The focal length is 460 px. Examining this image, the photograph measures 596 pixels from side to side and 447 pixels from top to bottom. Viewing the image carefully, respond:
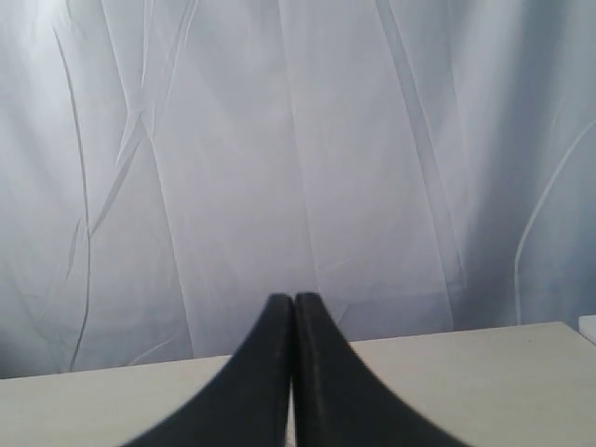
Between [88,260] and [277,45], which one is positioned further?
[88,260]

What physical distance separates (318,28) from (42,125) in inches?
19.71

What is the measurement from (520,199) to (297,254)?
39.0 centimetres

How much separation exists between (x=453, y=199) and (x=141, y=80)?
22.26 inches

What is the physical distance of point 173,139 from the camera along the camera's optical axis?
31.23 inches

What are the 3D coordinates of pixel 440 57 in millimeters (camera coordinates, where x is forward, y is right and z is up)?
(739, 232, 235)

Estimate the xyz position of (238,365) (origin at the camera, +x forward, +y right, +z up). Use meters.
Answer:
(0.081, -0.010, -0.029)

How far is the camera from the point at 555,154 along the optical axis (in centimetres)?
76.2

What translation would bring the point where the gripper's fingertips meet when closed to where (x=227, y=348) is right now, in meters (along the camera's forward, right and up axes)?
(0.745, -0.128, -0.241)

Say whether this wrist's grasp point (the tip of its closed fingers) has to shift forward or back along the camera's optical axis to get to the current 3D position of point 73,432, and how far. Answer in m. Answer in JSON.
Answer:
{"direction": "forward", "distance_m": 0.452}

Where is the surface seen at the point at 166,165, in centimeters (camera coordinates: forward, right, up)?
(80.5, -22.7, 6.8)

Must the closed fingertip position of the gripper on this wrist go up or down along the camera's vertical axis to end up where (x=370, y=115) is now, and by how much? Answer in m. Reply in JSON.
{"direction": "up", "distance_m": 0.180}

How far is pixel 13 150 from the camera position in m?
0.818

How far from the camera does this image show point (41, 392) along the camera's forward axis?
68.4cm

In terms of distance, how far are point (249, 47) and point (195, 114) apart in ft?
0.471

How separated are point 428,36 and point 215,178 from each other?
0.421 metres

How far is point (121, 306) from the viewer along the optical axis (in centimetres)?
86.6

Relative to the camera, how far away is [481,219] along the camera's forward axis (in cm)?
78.9

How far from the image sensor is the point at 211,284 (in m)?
0.845

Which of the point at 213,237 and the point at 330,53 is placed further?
the point at 213,237

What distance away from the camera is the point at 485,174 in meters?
0.775

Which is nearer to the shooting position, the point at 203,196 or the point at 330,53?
the point at 330,53

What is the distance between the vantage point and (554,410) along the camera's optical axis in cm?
50.1

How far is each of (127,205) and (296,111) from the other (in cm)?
34.7

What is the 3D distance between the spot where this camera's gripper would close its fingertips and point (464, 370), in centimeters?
55.9
